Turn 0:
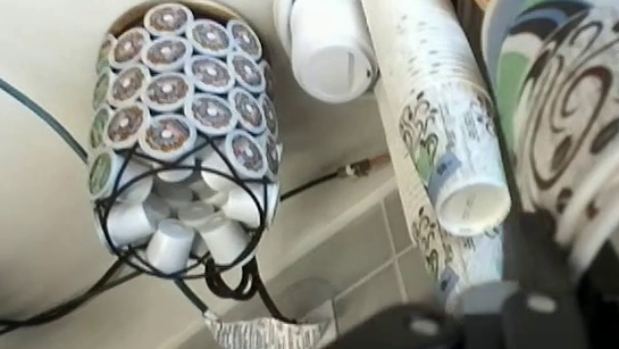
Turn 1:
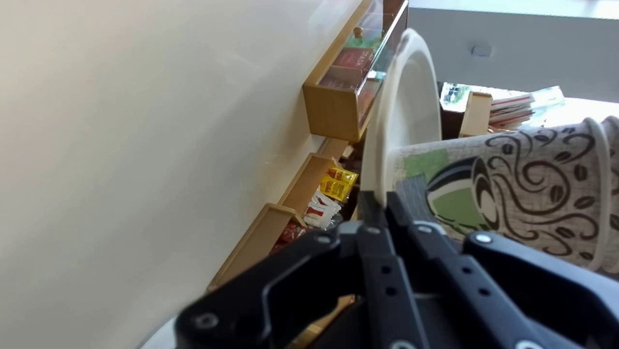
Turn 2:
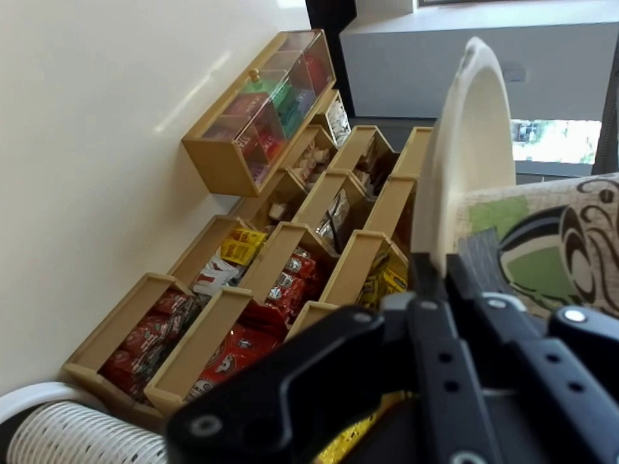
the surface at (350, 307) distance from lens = 12.5cm
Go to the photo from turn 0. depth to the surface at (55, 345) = 129.5cm
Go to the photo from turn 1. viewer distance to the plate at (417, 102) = 26.3cm
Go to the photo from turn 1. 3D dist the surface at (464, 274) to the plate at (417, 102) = 19.1cm
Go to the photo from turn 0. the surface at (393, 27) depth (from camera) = 78.1cm
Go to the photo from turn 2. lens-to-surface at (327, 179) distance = 87.2cm
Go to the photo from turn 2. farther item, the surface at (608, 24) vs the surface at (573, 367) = the surface at (608, 24)
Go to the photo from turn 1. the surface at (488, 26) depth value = 235.1cm
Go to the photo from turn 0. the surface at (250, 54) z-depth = 91.1cm
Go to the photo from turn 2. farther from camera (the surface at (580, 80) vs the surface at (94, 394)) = the surface at (580, 80)
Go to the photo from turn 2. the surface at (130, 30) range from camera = 63.3cm
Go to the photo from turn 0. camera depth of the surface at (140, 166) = 77.2cm
